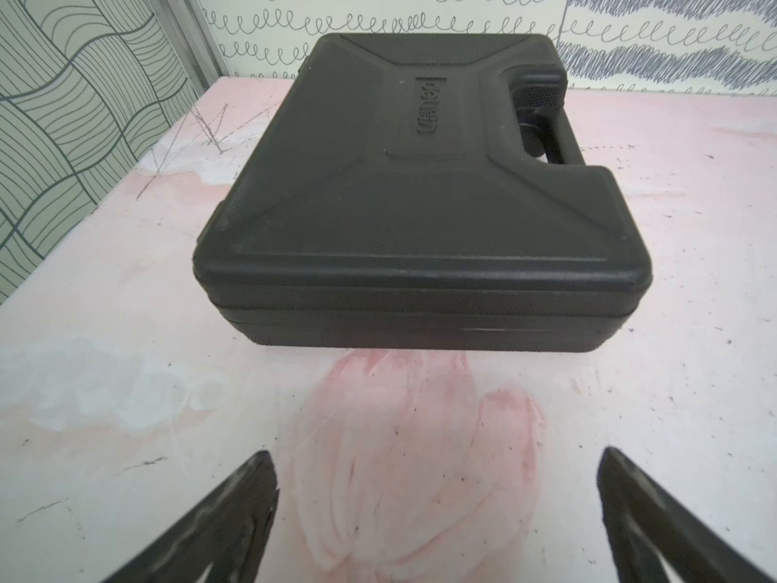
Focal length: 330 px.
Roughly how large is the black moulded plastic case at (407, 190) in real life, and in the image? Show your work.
Real size ~ 17.3 cm
Endpoints: (232, 188), (620, 194)
Size in pixels = sqrt((620 - 232)**2 + (194 - 188)**2) = 388 px
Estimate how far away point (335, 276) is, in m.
0.12
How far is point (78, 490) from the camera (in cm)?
13.7
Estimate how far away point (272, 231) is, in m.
0.13
